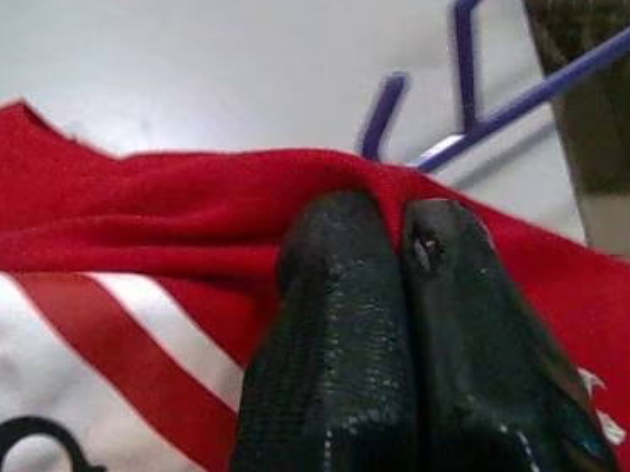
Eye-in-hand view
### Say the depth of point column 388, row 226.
Approx. 0.086 m

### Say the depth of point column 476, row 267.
Approx. 0.072 m

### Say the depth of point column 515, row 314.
Approx. 0.067 m

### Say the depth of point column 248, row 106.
Approx. 0.263 m

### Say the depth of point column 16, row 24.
Approx. 0.316 m

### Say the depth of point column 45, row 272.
Approx. 0.120 m

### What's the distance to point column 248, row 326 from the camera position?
Approx. 0.114 m

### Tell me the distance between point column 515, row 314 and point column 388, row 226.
Approx. 0.023 m

